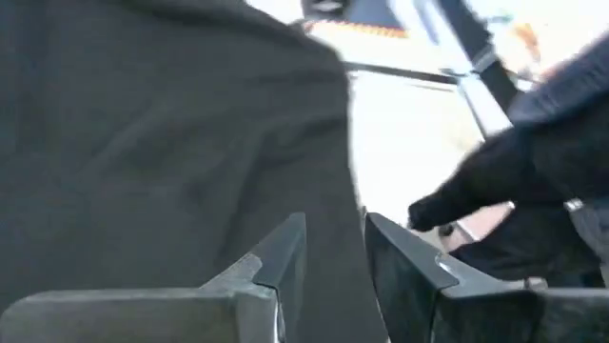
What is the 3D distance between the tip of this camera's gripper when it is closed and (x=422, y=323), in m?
0.049

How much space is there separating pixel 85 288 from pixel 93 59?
0.721 ft

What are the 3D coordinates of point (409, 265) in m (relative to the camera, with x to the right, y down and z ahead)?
(0.023, 0.020, 0.069)

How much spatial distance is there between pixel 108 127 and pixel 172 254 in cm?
13.6

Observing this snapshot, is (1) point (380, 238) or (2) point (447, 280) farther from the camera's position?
(1) point (380, 238)

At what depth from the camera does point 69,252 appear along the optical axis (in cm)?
23.5

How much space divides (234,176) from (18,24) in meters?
0.244

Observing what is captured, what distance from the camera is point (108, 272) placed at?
0.238m

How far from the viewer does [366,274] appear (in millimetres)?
317

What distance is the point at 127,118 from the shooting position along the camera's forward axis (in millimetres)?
296

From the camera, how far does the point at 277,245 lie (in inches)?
3.09

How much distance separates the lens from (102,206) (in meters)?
0.257

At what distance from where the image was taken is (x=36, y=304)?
3.5 centimetres

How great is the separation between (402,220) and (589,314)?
1282mm

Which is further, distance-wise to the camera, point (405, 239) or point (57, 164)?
point (57, 164)

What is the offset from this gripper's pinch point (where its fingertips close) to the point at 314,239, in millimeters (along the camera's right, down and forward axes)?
(-3, 46, 200)

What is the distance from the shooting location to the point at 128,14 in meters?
0.338

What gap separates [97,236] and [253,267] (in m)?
0.241

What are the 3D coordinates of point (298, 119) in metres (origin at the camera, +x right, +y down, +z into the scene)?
(-0.011, -0.065, 0.365)

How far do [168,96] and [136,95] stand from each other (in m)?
0.030

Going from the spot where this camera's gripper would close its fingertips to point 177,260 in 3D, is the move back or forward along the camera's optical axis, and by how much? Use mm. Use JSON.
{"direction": "forward", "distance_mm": 150}

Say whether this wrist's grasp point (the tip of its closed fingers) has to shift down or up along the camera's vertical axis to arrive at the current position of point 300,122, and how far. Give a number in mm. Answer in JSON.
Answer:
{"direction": "up", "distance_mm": 81}

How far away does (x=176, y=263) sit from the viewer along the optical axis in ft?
0.847

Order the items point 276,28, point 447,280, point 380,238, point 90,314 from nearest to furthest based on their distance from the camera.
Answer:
point 90,314 < point 447,280 < point 380,238 < point 276,28

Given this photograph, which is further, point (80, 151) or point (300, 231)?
point (80, 151)

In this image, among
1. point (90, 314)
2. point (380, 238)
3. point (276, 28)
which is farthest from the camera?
point (276, 28)

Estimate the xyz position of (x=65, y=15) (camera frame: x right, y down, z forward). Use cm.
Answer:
(-24.7, -16.3, 31.1)
